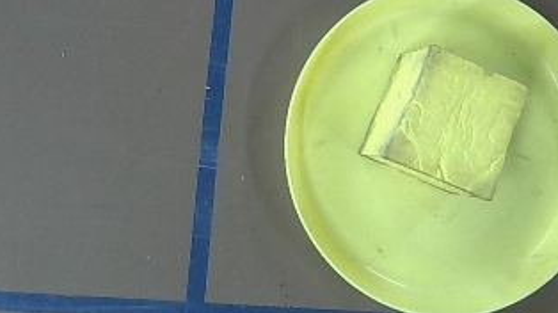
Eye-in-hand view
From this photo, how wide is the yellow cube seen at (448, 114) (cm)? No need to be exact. around 7 cm
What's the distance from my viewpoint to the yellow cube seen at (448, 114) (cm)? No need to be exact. around 41 cm
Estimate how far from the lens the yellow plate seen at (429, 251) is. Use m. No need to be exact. around 0.46 m
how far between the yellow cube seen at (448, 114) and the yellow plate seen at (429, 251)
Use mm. around 94 mm
